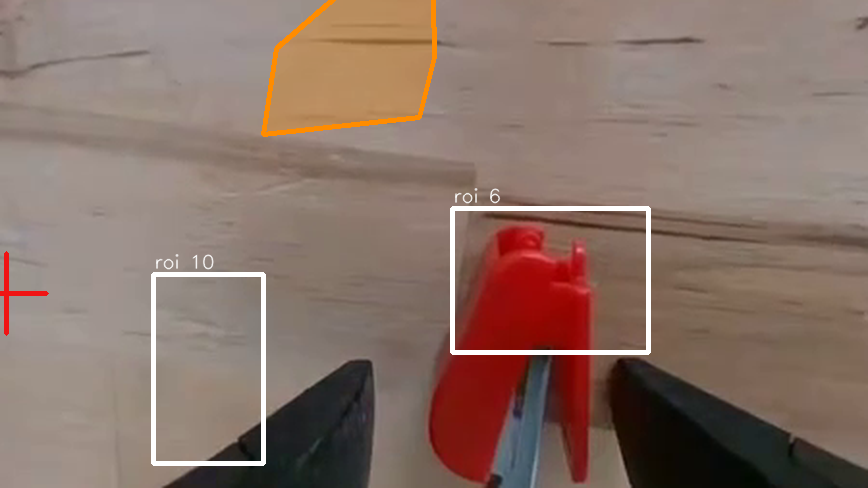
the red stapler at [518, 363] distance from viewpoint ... 0.100 meters
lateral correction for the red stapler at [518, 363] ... 0.001 meters right
